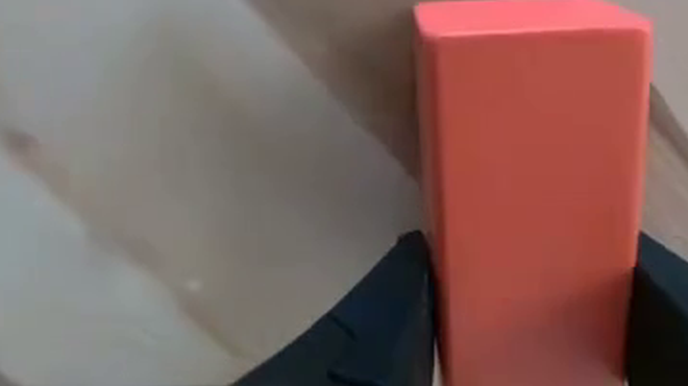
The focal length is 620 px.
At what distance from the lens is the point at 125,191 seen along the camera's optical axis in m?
0.122

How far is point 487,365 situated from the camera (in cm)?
9.0

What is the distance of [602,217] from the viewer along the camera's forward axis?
0.079 meters

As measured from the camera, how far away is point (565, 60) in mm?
72

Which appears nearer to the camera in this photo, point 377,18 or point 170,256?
point 377,18

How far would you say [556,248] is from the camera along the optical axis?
0.266ft

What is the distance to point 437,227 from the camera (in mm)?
84

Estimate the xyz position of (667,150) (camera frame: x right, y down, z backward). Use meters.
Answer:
(0.061, -0.008, -0.110)

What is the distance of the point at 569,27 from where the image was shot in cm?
7.1

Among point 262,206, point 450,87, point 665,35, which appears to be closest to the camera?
point 450,87

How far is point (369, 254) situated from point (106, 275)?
50mm

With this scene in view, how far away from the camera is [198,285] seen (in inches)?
5.08

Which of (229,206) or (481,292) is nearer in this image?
(481,292)

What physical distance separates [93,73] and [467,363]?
78mm

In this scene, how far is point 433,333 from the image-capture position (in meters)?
0.098

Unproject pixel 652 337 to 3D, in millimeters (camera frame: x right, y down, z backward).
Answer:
(40, 19, -76)

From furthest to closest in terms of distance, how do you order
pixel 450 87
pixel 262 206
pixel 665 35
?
pixel 262 206, pixel 665 35, pixel 450 87

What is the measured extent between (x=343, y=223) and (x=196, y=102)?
34mm

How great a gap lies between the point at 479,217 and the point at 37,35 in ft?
0.262

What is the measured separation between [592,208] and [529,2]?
36 millimetres

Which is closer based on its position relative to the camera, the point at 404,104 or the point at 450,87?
the point at 450,87

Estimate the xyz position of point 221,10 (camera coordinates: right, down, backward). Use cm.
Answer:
(-2.0, -3.0, -10.7)
